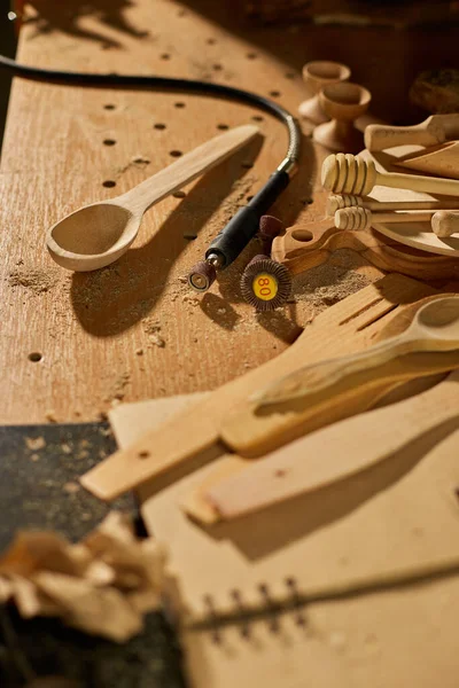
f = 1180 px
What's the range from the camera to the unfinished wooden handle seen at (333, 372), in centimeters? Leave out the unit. 79.8
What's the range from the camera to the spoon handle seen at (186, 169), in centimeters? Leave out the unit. 101.1
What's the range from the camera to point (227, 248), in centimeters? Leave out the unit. 91.1
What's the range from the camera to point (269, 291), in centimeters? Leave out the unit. 89.3
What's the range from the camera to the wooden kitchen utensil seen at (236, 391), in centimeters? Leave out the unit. 81.4
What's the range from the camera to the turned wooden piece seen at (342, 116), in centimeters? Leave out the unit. 108.0
